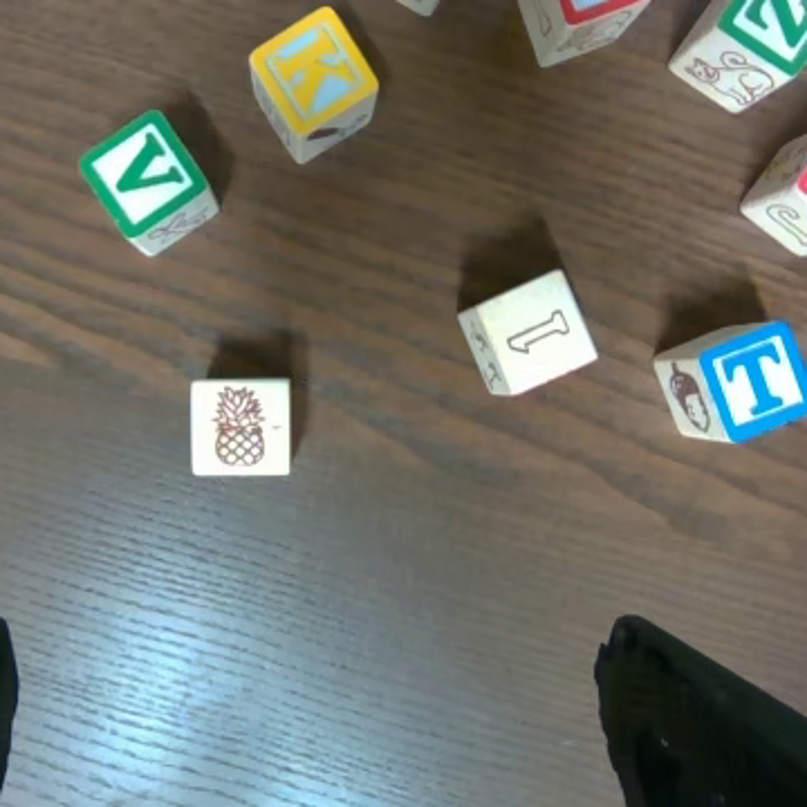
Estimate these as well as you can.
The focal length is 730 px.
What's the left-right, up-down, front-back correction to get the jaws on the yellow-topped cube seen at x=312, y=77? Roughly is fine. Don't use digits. right by zero centimetres, up by six centimetres, forward by seventeen centimetres
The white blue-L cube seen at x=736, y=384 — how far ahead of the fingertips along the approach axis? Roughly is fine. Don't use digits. thirteen centimetres
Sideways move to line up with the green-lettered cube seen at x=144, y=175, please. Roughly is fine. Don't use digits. left by five centimetres
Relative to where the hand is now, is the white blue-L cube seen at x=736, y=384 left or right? right
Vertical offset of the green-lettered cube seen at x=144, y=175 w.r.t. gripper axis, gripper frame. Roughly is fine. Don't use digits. up by four centimetres
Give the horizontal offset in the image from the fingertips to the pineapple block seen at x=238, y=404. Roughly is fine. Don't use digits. left by two centimetres
